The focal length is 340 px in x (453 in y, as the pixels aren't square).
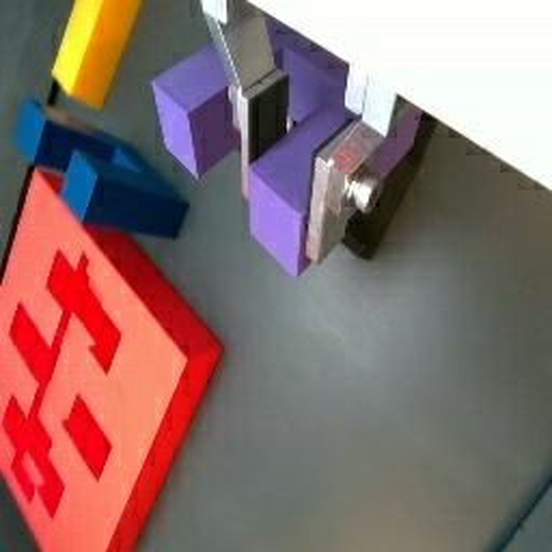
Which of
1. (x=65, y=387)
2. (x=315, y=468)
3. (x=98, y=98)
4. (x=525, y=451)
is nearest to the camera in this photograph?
(x=525, y=451)

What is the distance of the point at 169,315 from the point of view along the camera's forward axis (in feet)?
0.944

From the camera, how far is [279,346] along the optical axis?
28.3 centimetres

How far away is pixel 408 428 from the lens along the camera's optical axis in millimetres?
241

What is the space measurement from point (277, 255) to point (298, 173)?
0.029 m

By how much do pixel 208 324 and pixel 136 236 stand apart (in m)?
0.111

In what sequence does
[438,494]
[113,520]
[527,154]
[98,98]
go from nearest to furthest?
[527,154] < [438,494] < [113,520] < [98,98]

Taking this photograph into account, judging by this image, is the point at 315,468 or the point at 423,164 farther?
the point at 315,468

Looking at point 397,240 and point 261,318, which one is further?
point 261,318

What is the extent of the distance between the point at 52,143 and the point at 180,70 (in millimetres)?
153

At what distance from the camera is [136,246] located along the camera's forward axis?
346 mm

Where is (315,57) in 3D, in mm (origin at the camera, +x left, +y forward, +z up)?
(-26, 189, 94)

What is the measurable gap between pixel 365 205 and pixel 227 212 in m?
0.202

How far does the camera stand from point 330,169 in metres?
0.115

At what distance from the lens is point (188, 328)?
29.0cm

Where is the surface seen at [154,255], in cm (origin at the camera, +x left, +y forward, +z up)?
(11.6, 34.0, 1.7)

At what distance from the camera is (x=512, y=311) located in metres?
0.215

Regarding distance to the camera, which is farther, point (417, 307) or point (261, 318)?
point (261, 318)

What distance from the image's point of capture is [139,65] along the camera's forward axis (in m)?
0.350

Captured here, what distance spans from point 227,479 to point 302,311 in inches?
5.38

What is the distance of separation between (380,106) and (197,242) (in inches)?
9.39

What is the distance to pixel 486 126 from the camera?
65 mm

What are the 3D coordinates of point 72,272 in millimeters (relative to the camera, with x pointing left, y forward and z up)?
(216, 368, 5)
